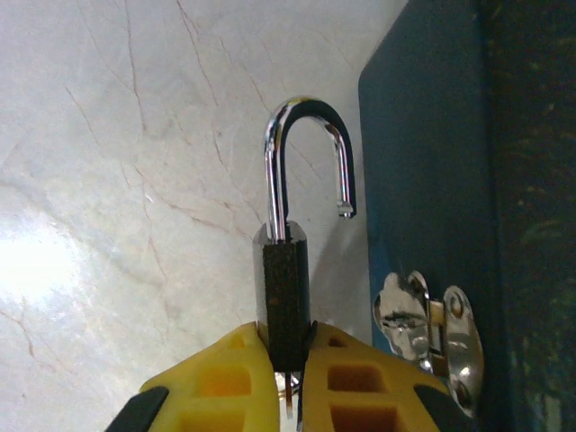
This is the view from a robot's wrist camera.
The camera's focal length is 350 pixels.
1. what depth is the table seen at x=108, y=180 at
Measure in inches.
It's roughly 4.8 in from the lens.
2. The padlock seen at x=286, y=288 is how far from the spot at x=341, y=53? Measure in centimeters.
Roughly 9.3 cm in a straight line.
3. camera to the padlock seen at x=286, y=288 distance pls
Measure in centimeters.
About 7.9 cm from the camera.
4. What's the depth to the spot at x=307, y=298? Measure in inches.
Approximately 3.3 in.
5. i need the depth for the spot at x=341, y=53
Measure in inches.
5.1 in.
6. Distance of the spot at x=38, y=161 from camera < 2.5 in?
no
